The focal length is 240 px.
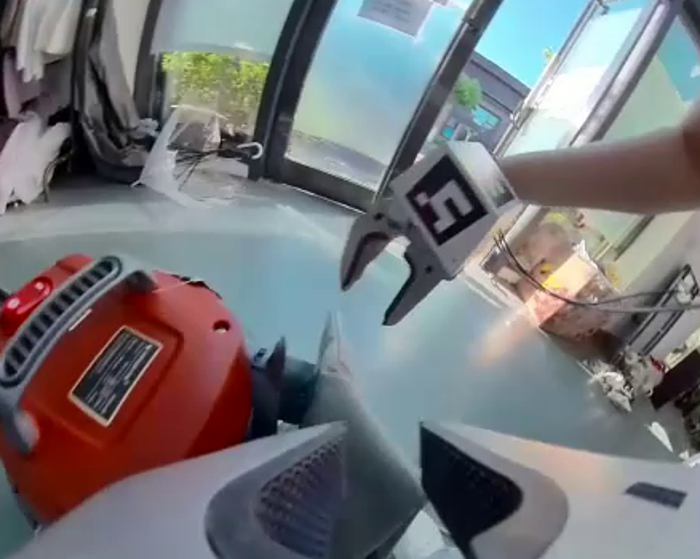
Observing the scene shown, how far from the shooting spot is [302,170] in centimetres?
143.5

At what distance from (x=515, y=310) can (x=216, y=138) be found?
205.3 centimetres

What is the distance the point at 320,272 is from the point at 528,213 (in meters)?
1.315

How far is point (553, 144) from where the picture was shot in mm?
1091

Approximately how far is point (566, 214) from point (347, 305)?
1.626 meters

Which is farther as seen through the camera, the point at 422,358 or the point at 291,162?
the point at 291,162

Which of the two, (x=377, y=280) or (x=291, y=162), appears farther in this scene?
(x=291, y=162)

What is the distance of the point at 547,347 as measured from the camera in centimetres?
107.3

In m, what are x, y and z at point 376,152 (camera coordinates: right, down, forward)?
(0.134, -0.727, 1.313)

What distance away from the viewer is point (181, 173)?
3.490ft

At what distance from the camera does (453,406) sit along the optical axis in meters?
0.669

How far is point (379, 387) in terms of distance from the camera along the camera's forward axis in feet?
2.191

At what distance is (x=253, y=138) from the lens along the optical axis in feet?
4.300

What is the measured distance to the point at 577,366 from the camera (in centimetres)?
102.8

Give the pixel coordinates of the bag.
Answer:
(352,401)

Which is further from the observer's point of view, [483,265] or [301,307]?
[483,265]

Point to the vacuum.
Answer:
[101,368]

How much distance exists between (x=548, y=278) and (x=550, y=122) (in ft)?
3.476

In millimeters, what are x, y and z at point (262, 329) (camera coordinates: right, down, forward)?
(-265, 147, 710)
